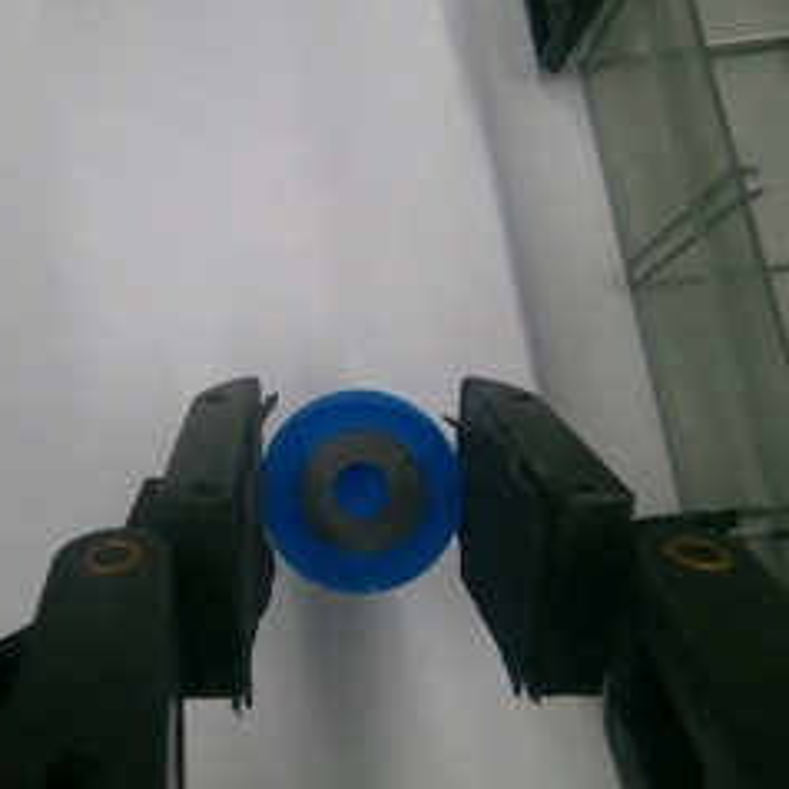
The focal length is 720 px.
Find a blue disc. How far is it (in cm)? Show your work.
Location: (359, 459)
Edge pixels: (361, 392), (361, 591)
Apparent span = 591 - 392 = 199 px
Real span ≈ 2.4 cm
Distance from the camera = focal length * real span / apparent span = 720 * 2.4 / 199 = 8.7 cm
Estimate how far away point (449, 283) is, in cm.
14.3
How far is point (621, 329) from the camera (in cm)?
14.1
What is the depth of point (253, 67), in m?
0.15
